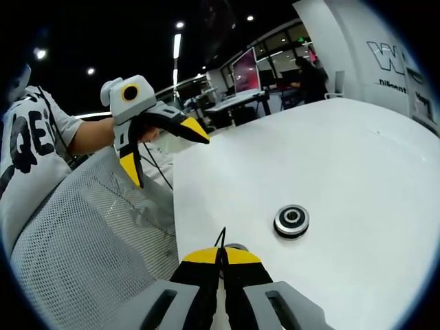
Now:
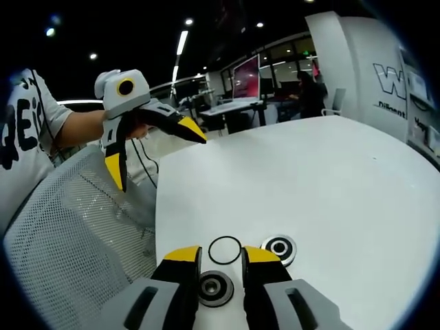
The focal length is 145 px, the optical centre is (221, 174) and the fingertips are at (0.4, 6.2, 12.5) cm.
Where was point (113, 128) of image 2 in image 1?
[124, 132]
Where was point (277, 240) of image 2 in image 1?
[290, 209]
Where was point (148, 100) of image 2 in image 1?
[154, 103]
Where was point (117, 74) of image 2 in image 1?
[120, 82]
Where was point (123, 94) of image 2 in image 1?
[128, 100]
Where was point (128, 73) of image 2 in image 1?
[131, 79]
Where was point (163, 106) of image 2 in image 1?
[168, 109]
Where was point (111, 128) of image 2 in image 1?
[121, 132]
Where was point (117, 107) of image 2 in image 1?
[124, 113]
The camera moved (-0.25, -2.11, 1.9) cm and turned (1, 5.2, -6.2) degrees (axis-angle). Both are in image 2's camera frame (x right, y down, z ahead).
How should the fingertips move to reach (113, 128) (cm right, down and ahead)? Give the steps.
Same point in image 1: (124, 132)
Lens distortion: too large to triangulate
Depth by eye ≈ 15.7 cm
Right of the camera ≈ -15.3 cm
Down from the camera ≈ -6.4 cm
Offset = (right, down, depth) - fingertips = (-15.3, -6.4, 15.7) - (0.4, 6.2, 12.5) = (-15.7, -12.6, 3.2) cm
Between the fingers? no
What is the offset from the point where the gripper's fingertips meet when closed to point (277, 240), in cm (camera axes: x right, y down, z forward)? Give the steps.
Same point in image 1: (290, 209)
Lens distortion: too large to triangulate
Depth by eye ≈ 14.6 cm
Right of the camera ≈ 6.4 cm
Down from the camera ≈ 7.6 cm
Offset = (right, down, depth) - fingertips = (6.4, 7.6, 14.6) - (0.4, 6.2, 12.5) = (6.0, 1.4, 2.1) cm
Between the fingers? no
